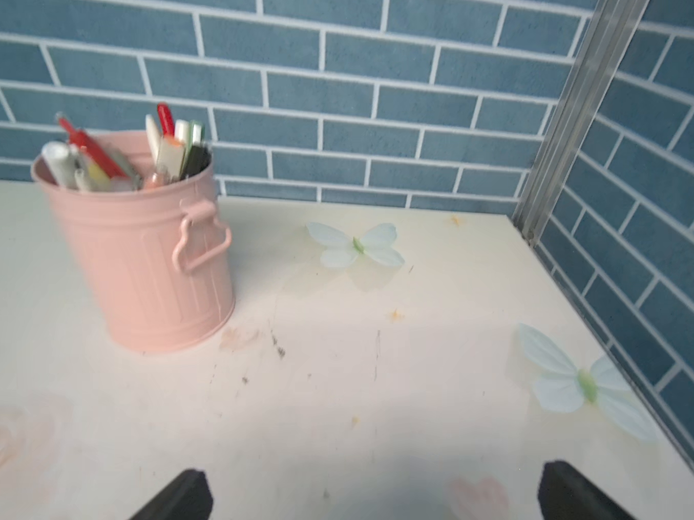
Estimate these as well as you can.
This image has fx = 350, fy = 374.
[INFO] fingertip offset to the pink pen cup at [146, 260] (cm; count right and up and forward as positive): -13, 0, 13
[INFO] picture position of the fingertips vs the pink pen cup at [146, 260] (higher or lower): lower
